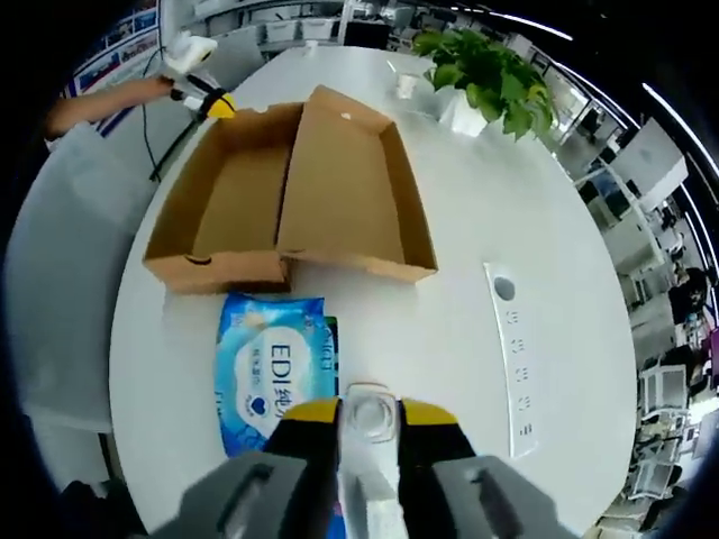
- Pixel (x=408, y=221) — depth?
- From the viewpoint of this photo, pixel (x=408, y=221) is 286 mm away.
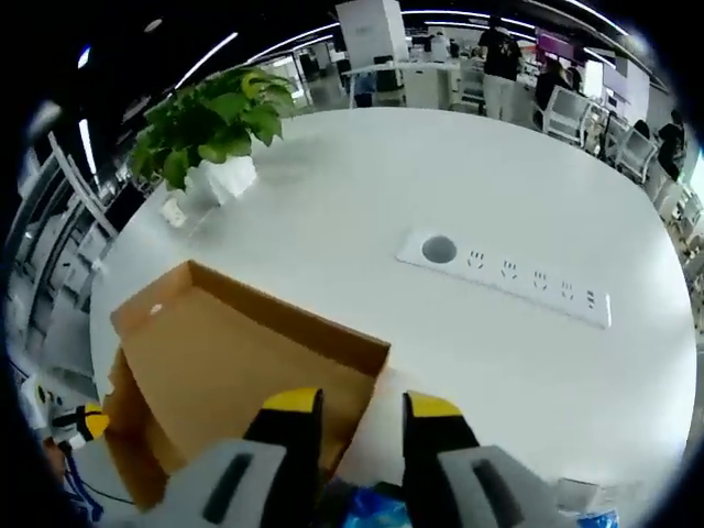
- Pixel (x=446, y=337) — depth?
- From the viewpoint of this photo, pixel (x=446, y=337) is 205 mm away.
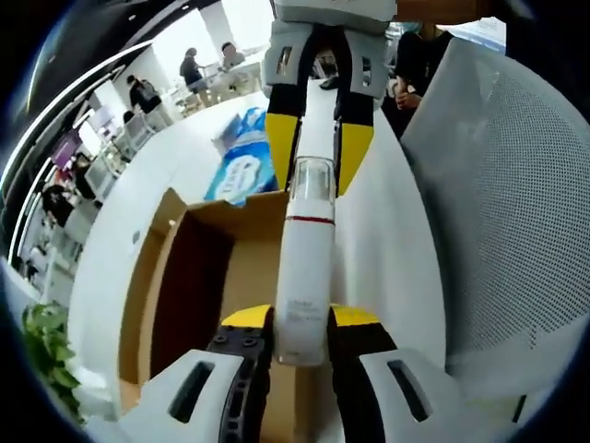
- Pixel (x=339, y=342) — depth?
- From the viewpoint of this photo, pixel (x=339, y=342) is 70 mm away.
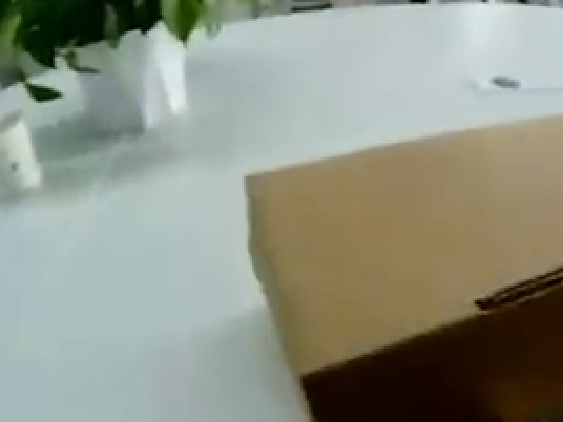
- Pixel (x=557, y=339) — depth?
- From the viewpoint of this photo, pixel (x=557, y=339) is 87 mm away.
